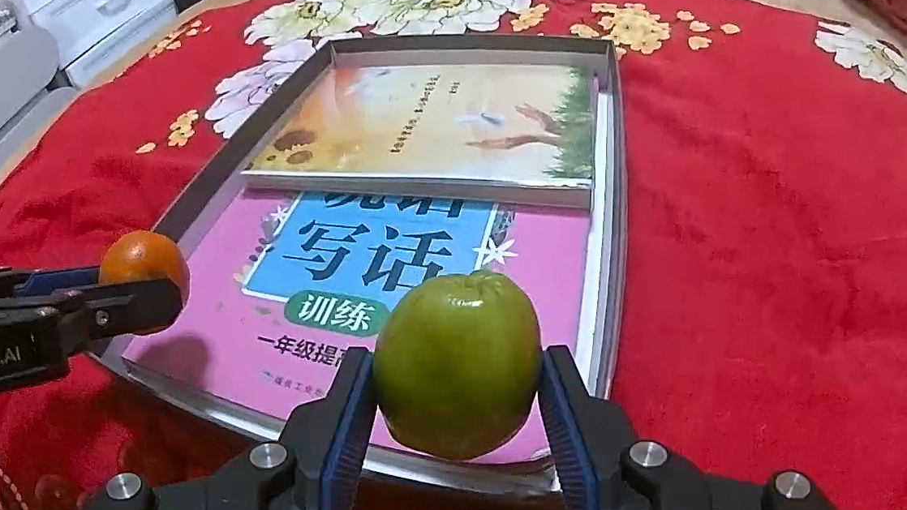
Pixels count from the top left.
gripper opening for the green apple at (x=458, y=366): 3.7 cm
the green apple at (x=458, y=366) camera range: 9.7 cm
